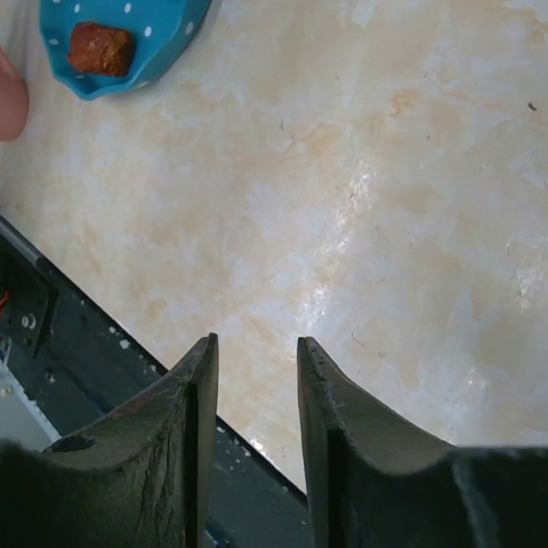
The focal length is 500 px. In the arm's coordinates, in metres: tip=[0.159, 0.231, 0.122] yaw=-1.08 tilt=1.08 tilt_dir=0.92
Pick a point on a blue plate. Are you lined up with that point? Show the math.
Blue plate: pixel (161, 22)
Spot straight below the gripper: (404, 332)
Offset right in the picture ≈ -0.158 m
Offset up in the picture ≈ 0.205 m
Picture right, in the arm's axes = (cos(yaw), sin(yaw)) = (cos(-1.08), sin(-1.08)) = (0.471, -0.882)
Picture up, in the arm's axes = (-sin(yaw), cos(yaw)) = (0.882, 0.471)
Move = offset right × picture right + offset up × picture up = -0.158 × (0.471, -0.882) + 0.205 × (0.882, 0.471) = (0.106, 0.236) m
Goal = tip + move = (0.159, 0.231) + (0.106, 0.236) = (0.265, 0.467) m
Length of the move = √(0.106² + 0.236²) = 0.259 m
Lined up (within 0.02 m)? 0.259 ≥ 0.02, so no
